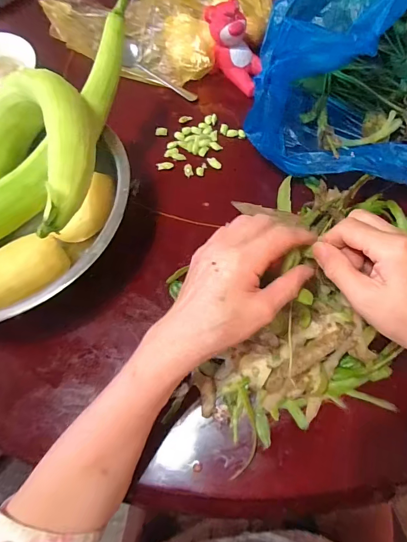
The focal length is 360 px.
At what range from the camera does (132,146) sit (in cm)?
49.1

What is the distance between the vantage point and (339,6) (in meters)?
0.41

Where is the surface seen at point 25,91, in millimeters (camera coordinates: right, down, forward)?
(-179, -187, 382)

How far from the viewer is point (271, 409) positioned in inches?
14.09

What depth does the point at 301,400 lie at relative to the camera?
1.179ft

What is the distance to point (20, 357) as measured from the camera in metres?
0.42

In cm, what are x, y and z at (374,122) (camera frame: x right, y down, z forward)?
(23.6, -20.6, 44.8)

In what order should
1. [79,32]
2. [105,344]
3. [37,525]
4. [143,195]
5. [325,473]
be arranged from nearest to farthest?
[37,525] < [325,473] < [105,344] < [143,195] < [79,32]

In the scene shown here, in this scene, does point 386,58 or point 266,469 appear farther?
point 386,58

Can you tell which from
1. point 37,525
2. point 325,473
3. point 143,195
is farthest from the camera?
point 143,195

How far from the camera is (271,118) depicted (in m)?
0.42

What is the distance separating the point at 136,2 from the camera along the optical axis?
2.013ft

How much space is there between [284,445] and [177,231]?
27.0 cm

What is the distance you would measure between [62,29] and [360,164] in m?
0.54

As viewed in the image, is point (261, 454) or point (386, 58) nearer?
point (261, 454)

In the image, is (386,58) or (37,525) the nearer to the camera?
(37,525)

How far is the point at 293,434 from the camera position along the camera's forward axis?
35.3 cm

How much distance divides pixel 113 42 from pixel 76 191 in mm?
188

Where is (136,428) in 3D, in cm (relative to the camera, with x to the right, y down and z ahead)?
(-5.0, 12.2, 30.1)

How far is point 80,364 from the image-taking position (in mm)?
415

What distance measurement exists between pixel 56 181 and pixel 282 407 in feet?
1.00

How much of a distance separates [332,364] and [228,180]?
27.0 centimetres

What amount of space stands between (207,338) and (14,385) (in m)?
0.25
